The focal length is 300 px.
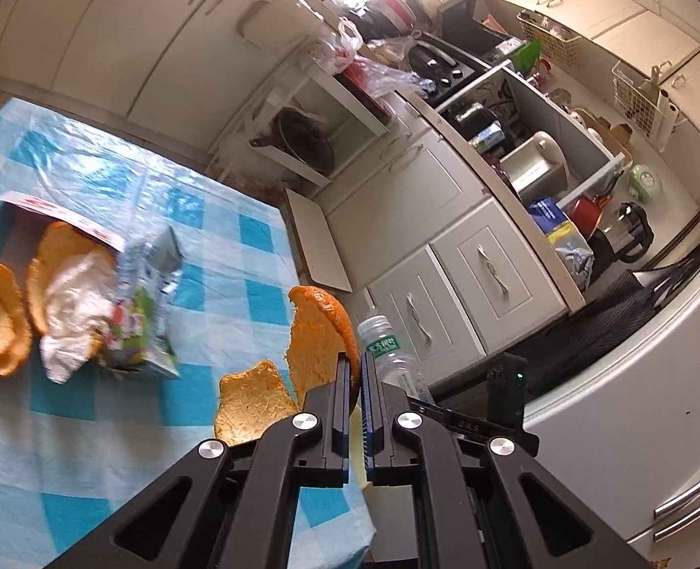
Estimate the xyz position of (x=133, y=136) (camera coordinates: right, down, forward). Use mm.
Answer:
(-788, -537, 785)

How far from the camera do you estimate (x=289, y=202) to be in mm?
910

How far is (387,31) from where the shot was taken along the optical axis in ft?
3.190

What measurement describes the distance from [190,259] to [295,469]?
11.20 inches

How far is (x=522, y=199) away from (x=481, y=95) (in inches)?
21.29

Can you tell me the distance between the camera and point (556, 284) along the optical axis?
1.827 ft

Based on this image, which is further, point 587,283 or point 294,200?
point 294,200

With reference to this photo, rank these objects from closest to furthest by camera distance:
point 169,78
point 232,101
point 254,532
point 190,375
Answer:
point 254,532 < point 190,375 < point 169,78 < point 232,101

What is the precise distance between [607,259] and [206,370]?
1142mm

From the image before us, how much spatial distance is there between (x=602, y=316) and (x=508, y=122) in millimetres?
1090

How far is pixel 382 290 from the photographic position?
847mm

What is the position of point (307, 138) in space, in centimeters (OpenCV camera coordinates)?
(-15.1, -51.0, 96.3)

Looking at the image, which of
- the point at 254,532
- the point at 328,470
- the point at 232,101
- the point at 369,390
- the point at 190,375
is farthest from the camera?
the point at 232,101

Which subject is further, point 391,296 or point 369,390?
point 391,296

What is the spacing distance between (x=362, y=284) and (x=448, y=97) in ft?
2.796

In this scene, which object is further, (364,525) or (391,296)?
(391,296)

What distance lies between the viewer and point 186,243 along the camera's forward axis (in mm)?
297

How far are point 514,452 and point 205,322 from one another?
0.276m

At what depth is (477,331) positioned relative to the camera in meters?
0.659

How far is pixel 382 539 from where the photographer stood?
53.9 centimetres

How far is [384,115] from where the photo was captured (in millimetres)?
881

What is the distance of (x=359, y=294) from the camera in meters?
0.896

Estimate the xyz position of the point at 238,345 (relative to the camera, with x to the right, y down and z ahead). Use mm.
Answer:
(-112, 61, 283)
